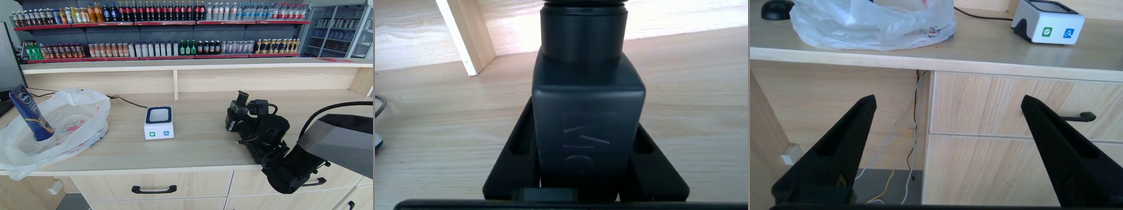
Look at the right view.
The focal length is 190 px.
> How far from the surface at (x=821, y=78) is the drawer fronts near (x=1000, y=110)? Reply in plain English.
~78.0cm
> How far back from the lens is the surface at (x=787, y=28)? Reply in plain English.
34.2cm or so.
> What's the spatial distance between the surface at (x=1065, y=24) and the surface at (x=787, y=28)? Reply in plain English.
About 52.8cm.
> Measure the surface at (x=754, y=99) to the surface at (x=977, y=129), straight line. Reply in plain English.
Looks like 94.6cm.
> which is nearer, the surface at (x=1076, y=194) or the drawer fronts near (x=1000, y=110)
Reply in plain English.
Looks like the surface at (x=1076, y=194).
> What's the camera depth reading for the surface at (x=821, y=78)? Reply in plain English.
The depth is 79.4cm.
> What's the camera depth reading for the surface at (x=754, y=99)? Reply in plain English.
It's roughly 77.8cm from the lens.
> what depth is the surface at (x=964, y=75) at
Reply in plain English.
It's roughly 26.7cm from the lens.
